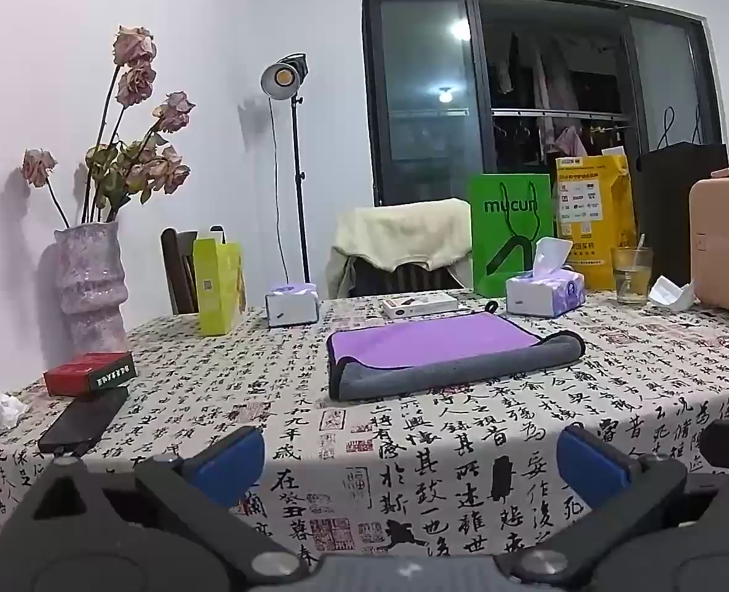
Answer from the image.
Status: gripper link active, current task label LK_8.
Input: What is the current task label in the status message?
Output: The current task label is LK_8.
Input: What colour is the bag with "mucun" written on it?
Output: Bright green
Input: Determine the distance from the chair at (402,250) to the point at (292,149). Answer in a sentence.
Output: They're about 79 centimeters apart.
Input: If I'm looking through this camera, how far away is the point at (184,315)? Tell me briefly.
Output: 111 centimeters or so.
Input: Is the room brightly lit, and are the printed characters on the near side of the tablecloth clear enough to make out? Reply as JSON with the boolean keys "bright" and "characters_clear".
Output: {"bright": true, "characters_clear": true}
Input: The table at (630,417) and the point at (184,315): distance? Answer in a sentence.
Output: I'd say 104 centimeters.
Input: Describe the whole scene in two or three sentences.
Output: A table covered with a cloth printed with Chinese calligraphy holds a folded cloth, tissue boxes, bags, a phone and a vase of dried-looking flowers. Behind it are chairs, a lamp on a stand and a dark-framed sliding door or window with clothes hanging beyond it. Parts of a dark gripper with blue pads show along the bottom edge.
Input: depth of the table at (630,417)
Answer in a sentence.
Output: It's about 34 centimeters away.
